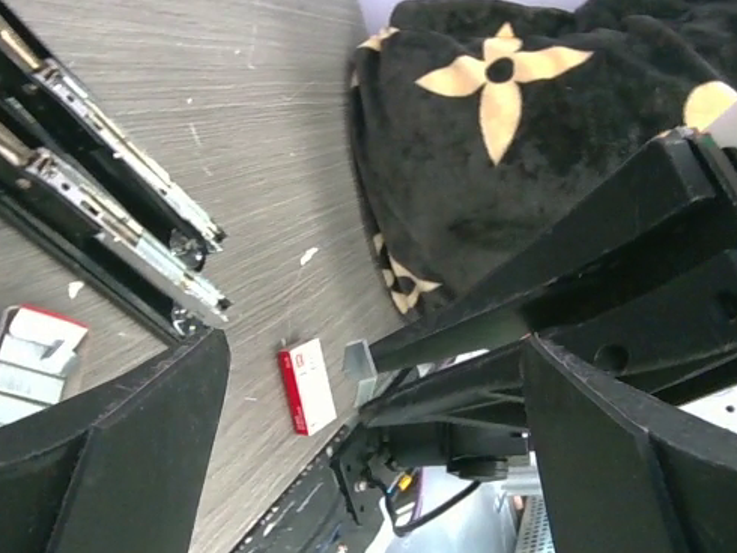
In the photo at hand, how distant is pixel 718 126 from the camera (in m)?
0.169

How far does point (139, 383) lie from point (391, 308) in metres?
0.560

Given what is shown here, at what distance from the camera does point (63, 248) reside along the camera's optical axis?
30.5 centimetres

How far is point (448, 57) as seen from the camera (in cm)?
59.8

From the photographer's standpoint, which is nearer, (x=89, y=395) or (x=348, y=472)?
(x=89, y=395)

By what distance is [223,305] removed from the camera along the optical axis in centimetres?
36.9

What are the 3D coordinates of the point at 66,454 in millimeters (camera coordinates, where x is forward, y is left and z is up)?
(75, 38, -23)

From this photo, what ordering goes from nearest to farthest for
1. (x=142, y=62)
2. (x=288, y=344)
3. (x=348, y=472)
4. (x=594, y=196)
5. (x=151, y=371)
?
(x=151, y=371)
(x=594, y=196)
(x=142, y=62)
(x=288, y=344)
(x=348, y=472)

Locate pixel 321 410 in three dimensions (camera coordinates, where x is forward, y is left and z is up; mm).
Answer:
(476, 38, -108)

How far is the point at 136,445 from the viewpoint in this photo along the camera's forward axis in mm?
96

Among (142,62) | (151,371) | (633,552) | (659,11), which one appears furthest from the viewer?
(659,11)

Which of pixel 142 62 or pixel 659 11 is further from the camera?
pixel 659 11

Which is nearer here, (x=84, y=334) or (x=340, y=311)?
(x=84, y=334)

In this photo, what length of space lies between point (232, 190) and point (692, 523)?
0.414 meters

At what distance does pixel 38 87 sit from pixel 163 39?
14.2cm

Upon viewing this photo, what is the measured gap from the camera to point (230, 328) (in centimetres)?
41.7

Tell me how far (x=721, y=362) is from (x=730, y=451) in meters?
0.101

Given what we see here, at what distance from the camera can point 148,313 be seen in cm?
34.5

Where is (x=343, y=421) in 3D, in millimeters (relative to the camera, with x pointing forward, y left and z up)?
(529, 22, -130)

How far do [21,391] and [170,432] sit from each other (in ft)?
0.673

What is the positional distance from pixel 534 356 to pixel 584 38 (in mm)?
515

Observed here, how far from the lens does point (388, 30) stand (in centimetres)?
65.9

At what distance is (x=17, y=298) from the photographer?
28.7 cm
